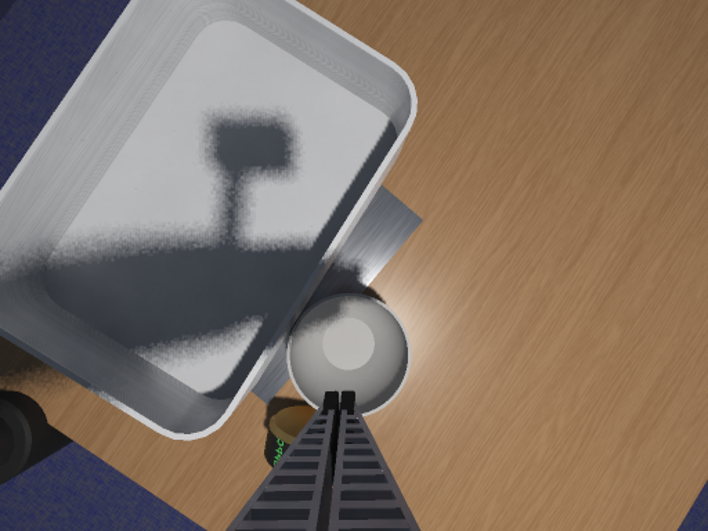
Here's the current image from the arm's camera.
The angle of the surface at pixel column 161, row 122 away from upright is 90 degrees.
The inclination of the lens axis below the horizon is 87 degrees.
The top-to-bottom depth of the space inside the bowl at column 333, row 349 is 53 millimeters.
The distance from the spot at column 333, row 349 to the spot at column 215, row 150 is 250 millimeters.
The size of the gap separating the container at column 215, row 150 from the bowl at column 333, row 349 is 4 millimeters.
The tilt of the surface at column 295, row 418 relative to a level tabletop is 90 degrees.
